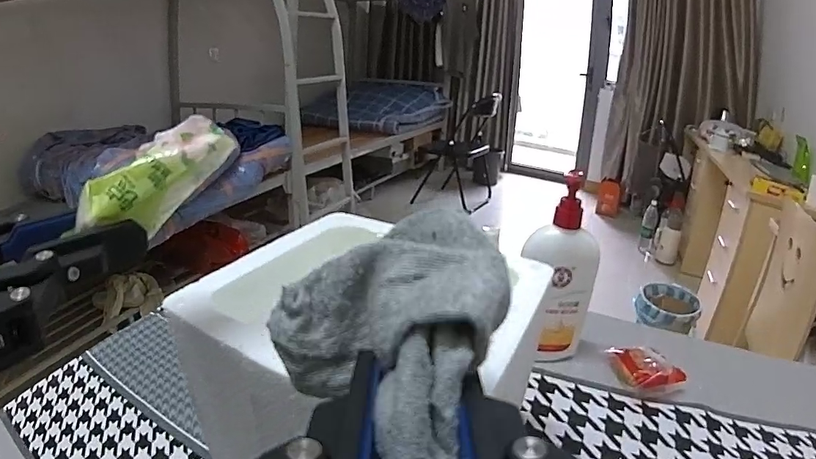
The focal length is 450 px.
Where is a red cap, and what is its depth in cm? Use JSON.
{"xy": [570, 210], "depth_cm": 38.6}
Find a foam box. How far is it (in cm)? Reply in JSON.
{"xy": [248, 406], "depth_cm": 20.6}
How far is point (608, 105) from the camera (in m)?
3.294
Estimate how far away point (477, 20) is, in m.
3.350
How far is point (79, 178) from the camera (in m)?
1.343
